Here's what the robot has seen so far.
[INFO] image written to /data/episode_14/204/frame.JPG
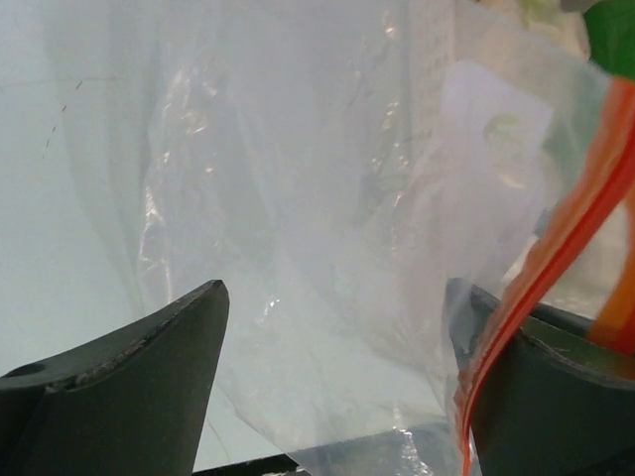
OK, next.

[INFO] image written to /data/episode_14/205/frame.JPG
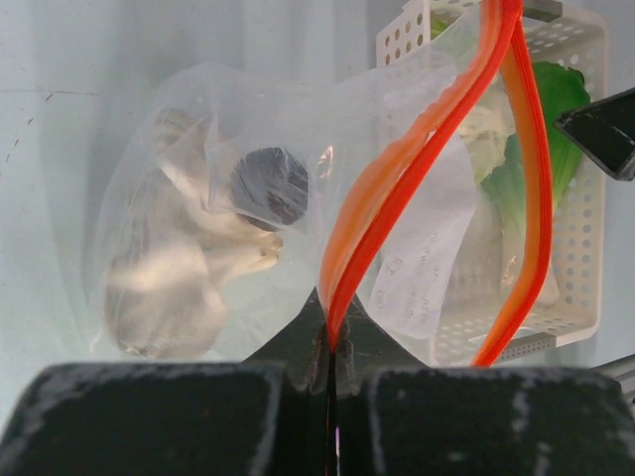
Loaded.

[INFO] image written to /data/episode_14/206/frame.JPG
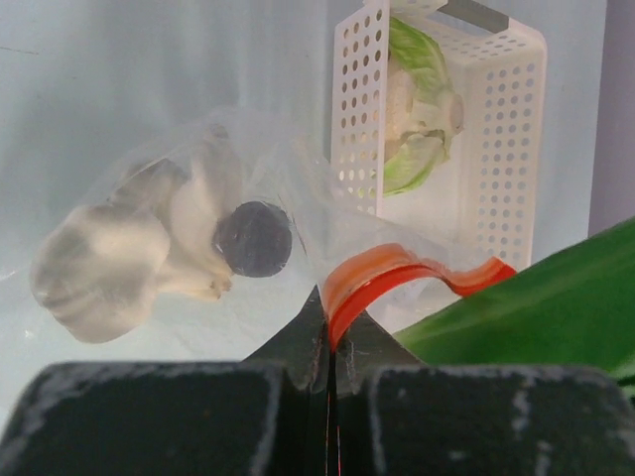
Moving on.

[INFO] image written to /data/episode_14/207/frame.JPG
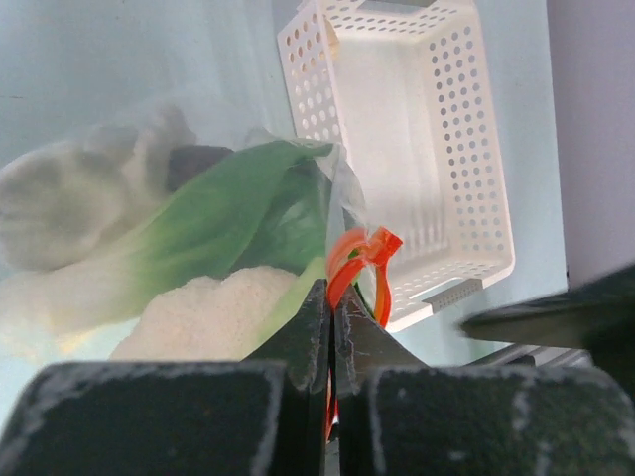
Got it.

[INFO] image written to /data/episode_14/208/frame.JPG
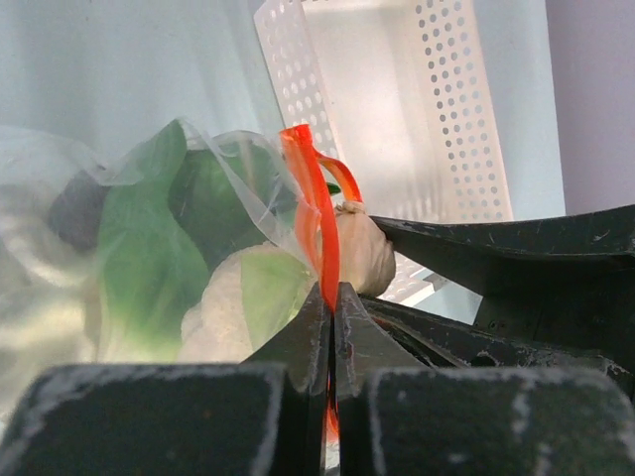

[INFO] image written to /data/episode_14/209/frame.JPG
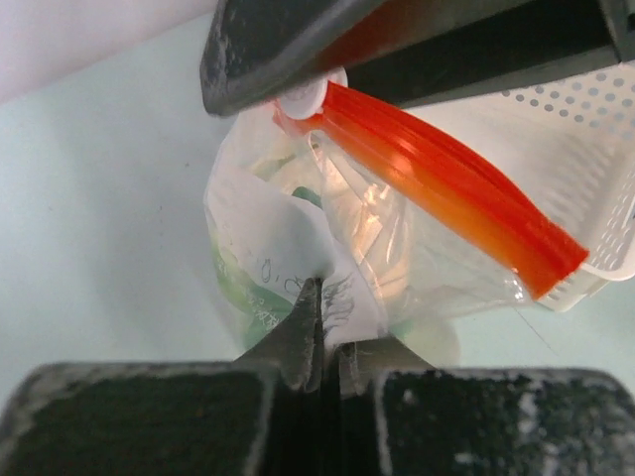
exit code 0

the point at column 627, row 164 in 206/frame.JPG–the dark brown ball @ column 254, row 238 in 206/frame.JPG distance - 67 centimeters
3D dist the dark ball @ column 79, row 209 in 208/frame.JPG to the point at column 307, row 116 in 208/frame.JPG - 19 centimeters
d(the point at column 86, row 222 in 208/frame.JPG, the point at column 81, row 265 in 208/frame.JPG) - 3 centimeters
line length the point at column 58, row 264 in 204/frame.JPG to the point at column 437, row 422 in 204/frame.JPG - 33 centimeters
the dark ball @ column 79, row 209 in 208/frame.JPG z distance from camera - 31 centimeters
